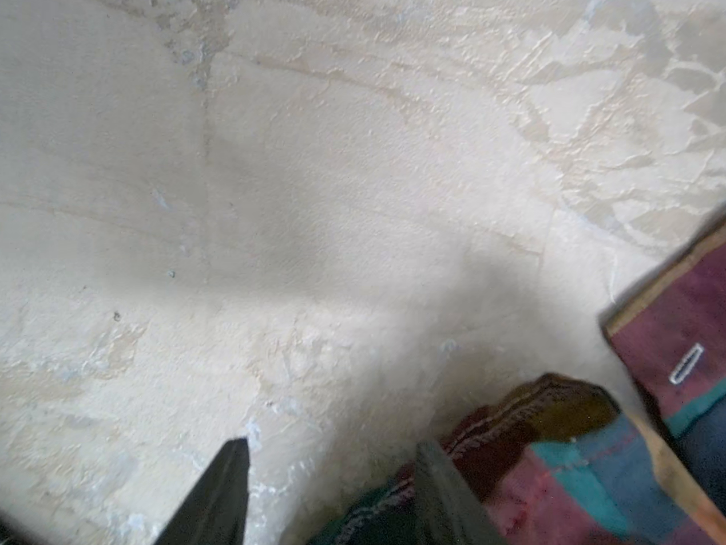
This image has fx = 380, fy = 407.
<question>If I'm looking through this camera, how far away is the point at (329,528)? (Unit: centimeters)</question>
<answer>15.0</answer>
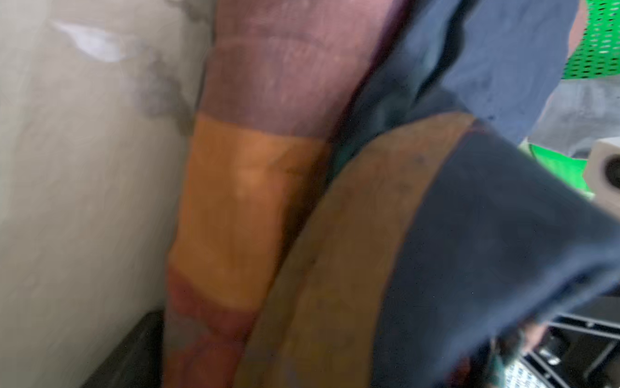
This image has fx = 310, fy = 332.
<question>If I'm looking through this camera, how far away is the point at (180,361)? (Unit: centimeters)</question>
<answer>7.2</answer>
